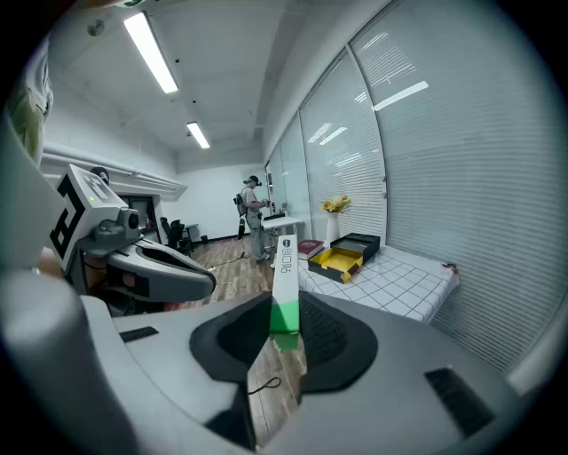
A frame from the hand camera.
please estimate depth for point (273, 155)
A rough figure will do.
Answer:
324 cm
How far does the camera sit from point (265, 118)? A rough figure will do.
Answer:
316 cm
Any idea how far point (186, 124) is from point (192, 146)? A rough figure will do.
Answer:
225 cm
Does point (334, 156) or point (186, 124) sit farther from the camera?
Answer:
Point (186, 124)
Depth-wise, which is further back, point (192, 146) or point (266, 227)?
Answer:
Point (192, 146)
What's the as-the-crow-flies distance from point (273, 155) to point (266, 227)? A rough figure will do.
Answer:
222 cm
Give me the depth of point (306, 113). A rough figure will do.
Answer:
140 cm
